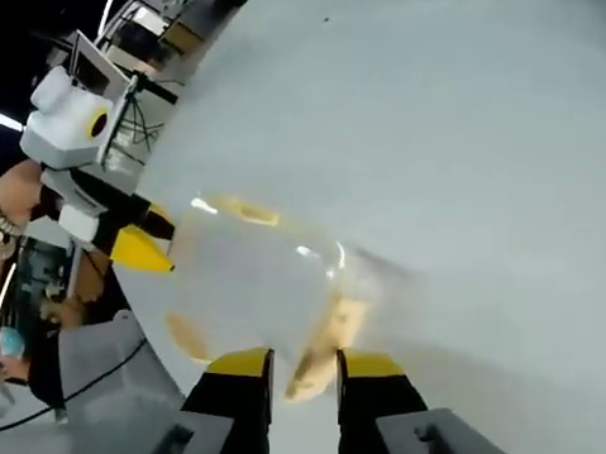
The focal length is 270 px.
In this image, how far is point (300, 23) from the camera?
15.25 inches

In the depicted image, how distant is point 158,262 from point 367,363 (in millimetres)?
158

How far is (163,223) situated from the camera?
0.779 feet

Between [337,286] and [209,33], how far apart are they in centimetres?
531.5

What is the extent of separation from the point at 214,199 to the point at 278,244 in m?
0.145

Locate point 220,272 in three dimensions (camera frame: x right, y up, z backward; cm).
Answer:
(-9.5, -5.3, -29.7)

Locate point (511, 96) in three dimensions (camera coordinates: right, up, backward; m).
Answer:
(0.177, 0.112, -0.155)

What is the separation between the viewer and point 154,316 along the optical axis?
0.377 metres

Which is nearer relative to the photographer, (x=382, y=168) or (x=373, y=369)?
(x=373, y=369)

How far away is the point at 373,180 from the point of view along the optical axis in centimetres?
21.6

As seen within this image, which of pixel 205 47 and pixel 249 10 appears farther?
pixel 205 47

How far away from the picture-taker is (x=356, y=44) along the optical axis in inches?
11.06

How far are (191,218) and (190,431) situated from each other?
0.356m

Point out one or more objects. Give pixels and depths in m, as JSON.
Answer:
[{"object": "container", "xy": [252, 280], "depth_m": 0.264}, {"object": "yellow latch", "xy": [327, 337], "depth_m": 0.119}]

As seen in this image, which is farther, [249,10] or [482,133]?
[249,10]

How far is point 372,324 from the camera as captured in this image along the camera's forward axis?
182 mm

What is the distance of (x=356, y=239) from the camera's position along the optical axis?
21.1cm

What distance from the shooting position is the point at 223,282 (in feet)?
0.950
